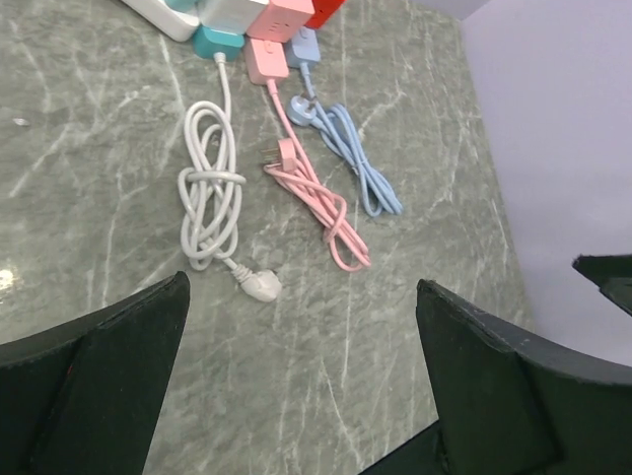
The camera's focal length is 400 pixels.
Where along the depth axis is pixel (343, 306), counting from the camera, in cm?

approximately 50.6 cm

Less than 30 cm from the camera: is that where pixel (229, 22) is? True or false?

false

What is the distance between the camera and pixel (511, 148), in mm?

approximately 795 mm

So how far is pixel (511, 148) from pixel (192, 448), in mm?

approximately 765 mm

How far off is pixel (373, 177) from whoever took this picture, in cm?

approximately 53.3 cm

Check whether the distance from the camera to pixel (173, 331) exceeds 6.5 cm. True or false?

true

